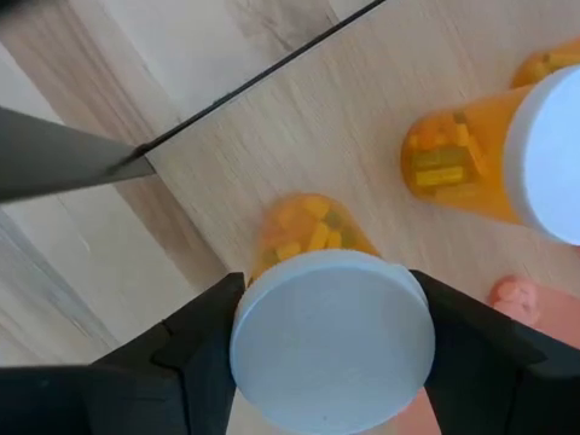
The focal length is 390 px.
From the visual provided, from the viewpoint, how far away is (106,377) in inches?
1.58

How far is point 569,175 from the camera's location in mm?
86

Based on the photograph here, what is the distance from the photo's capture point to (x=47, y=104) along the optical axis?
0.534 ft

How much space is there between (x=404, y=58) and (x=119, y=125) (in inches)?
4.73

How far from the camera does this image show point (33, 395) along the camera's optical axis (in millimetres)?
35

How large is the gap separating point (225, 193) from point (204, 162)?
13 millimetres

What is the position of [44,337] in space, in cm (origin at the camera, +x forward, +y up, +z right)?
(17.8, -5.6, -11.4)

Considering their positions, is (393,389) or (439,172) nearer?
(393,389)

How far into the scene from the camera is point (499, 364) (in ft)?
0.211

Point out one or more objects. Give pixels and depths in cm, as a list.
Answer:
- white cap (332, 342): 7.6 cm

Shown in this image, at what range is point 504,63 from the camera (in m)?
0.146

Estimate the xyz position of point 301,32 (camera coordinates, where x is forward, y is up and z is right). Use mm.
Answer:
(177, 84, 5)

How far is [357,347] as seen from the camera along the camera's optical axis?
0.076 metres

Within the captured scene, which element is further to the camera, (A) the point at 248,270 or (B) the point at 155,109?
(B) the point at 155,109

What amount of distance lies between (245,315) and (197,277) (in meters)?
0.120

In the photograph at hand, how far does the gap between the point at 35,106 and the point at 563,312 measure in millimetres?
223

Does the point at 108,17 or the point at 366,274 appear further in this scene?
the point at 108,17

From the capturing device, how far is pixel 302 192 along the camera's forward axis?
0.143 meters
